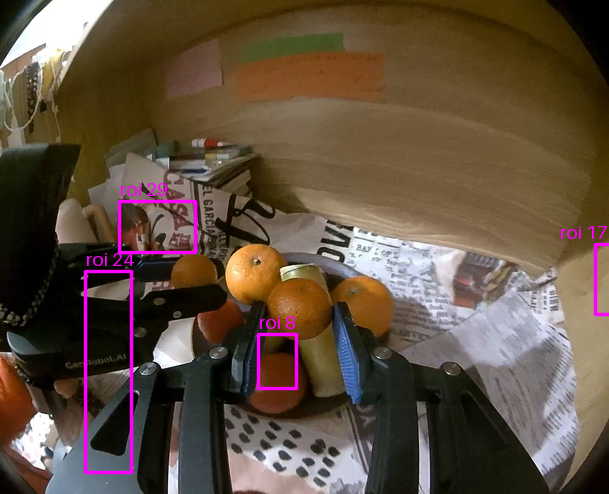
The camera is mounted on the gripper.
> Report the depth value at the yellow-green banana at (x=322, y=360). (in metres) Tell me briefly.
It's 0.158 metres away.
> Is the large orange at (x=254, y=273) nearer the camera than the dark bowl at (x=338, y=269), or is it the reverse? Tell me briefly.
That's the large orange.
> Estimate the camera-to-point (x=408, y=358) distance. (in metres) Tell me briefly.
It's 0.192 metres away.
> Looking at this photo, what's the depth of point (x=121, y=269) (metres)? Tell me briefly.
Its depth is about 0.136 metres.
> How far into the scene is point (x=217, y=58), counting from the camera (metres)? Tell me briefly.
The camera is 0.253 metres from point (x=217, y=58).
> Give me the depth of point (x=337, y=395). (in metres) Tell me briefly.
Close to 0.160 metres.
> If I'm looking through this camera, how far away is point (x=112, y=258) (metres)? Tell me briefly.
It's 0.130 metres away.
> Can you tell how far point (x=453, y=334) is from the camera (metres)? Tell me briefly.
The camera is 0.211 metres from point (x=453, y=334).
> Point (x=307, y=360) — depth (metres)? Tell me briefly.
Approximately 0.164 metres.
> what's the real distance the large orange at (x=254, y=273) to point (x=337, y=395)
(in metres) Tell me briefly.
Approximately 0.133 metres.
